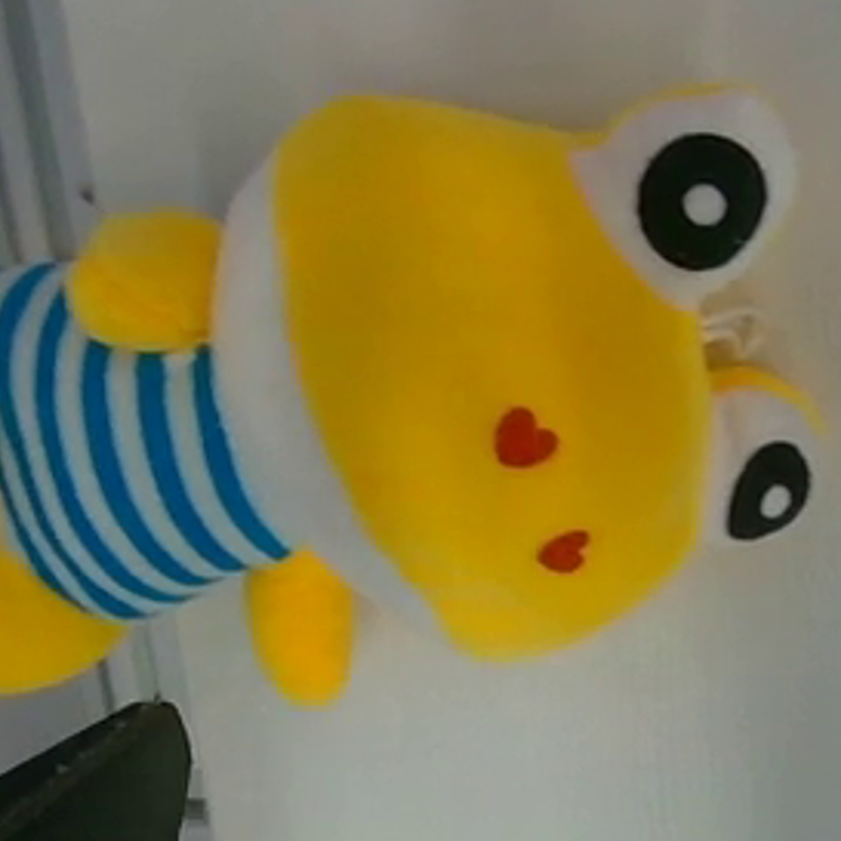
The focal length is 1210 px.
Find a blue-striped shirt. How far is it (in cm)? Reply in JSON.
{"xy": [134, 512], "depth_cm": 25.6}
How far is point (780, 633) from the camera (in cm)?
29.0
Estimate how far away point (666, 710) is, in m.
0.305
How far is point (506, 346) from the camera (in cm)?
20.6
